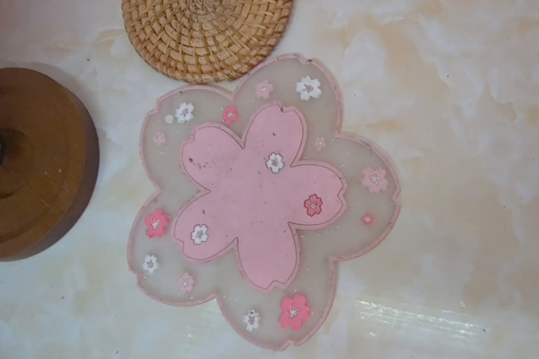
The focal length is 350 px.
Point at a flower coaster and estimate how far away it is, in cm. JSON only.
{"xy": [276, 198], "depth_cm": 19.6}
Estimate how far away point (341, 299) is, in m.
0.185
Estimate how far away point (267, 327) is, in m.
0.186
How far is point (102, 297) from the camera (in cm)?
19.6
